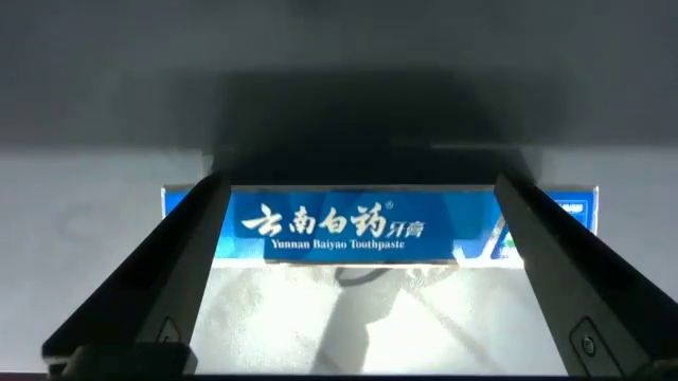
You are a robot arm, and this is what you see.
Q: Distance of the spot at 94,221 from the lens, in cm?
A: 20.0 centimetres
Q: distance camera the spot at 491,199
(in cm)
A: 13.9 centimetres
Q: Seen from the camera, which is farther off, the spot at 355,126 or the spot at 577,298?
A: the spot at 355,126
